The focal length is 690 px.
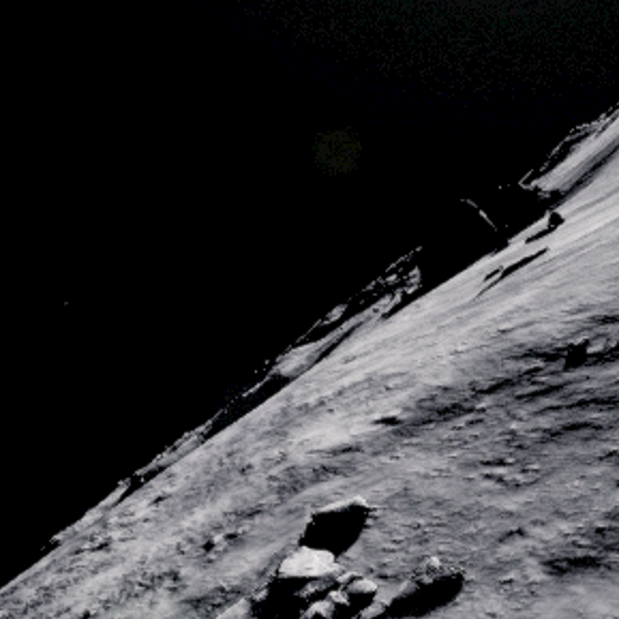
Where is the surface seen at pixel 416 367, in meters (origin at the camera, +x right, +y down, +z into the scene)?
(3.60, 1.90, 23.51)

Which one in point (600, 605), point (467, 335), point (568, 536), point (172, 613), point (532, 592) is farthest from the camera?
point (467, 335)

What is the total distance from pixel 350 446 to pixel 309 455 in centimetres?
175

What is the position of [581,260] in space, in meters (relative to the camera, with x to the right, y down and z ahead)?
(9.70, -1.82, 24.63)

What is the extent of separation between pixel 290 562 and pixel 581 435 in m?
5.66

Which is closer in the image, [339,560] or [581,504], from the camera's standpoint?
[581,504]

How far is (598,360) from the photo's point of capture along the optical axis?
1543 centimetres

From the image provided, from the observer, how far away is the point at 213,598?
45.0ft

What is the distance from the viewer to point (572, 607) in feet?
28.8

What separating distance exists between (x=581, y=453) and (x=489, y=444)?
7.75ft

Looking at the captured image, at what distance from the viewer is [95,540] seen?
1104 inches

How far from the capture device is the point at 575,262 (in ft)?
82.4

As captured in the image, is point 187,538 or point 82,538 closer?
point 187,538

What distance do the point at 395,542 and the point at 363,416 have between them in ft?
30.0

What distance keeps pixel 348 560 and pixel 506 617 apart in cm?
377

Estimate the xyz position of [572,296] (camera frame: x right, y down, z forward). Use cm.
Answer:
(784, -44, 2063)

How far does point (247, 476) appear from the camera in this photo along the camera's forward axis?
22977 millimetres

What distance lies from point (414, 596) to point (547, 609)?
2086 mm

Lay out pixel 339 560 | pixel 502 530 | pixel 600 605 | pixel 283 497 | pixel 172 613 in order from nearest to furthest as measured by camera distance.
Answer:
pixel 600 605
pixel 502 530
pixel 339 560
pixel 172 613
pixel 283 497

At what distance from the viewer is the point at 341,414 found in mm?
23367

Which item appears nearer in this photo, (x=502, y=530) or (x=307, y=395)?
(x=502, y=530)

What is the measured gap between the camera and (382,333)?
45838 mm

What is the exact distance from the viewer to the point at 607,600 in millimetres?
8595
